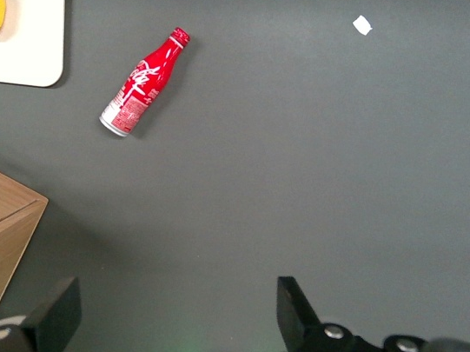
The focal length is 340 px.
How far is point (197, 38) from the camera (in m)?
0.537
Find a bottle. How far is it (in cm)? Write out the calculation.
Position in the image: (150, 76)
Endpoints: (110, 130), (184, 31)
Span in the image = √((184 − 110)² + (130 − 31)²) = 124 px
Real span ≈ 18.7 cm
Depth = focal length × real span / span in the image = 340 × 18.7 / 124 = 51.3 cm
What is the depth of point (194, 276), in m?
0.624
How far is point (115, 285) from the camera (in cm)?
63.2
